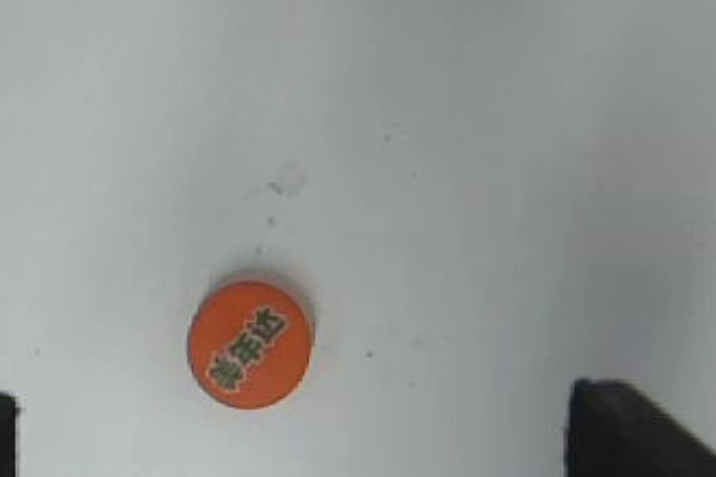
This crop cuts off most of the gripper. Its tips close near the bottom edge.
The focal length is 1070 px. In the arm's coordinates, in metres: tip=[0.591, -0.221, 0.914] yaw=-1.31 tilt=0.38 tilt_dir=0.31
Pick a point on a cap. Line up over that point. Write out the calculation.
Cap: pixel (251, 336)
Where the gripper would land: (299, 337)
Error right in the image: about -0.011 m
Error up in the image: about 0.001 m
Image right, in the arm's axes = (cos(yaw), sin(yaw)) = (cos(-1.31), sin(-1.31)) = (0.258, -0.966)
Image up, in the arm's axes = (-sin(yaw), cos(yaw)) = (0.966, 0.258)
Move = error right * image right + error up * image up = -0.011 * (0.258, -0.966) + 0.001 * (0.966, 0.258) = (-0.002, 0.011) m
New position = tip + move = (0.591, -0.221) + (-0.002, 0.011) = (0.589, -0.210) m
Distance to move = sqrt((-0.002)^2 + 0.011^2) = 0.011 m
Lined up before the move (within 0.02 m)? 0.011 < 0.02, so yes
